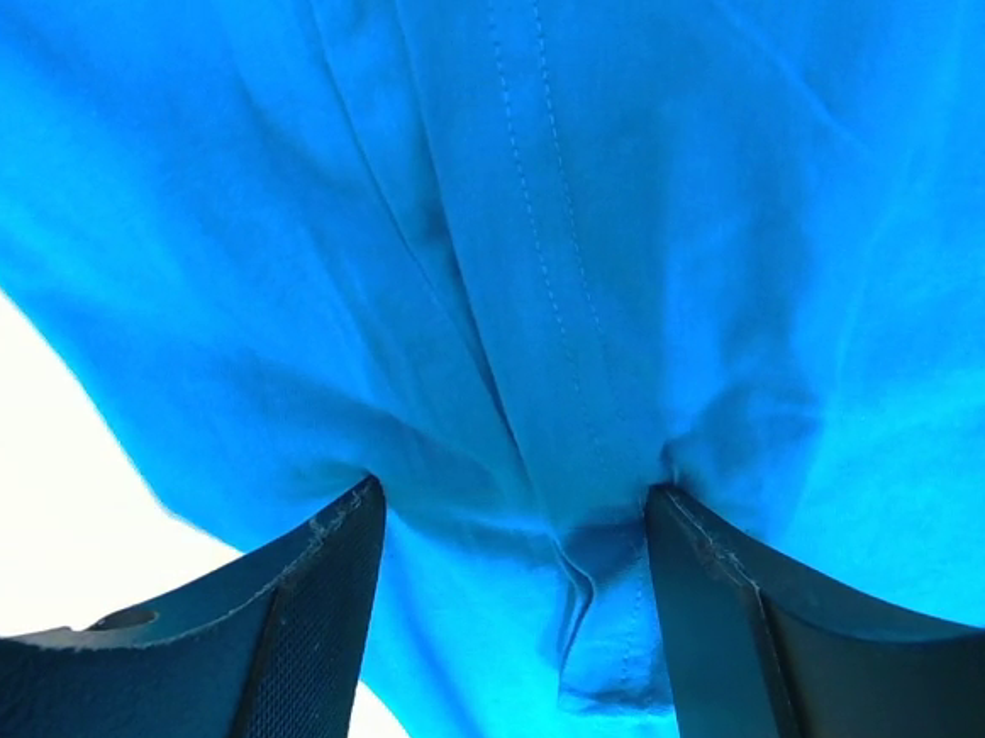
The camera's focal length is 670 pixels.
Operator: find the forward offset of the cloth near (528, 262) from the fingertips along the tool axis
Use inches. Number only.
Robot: 0.7
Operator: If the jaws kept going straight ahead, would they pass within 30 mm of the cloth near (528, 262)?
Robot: no
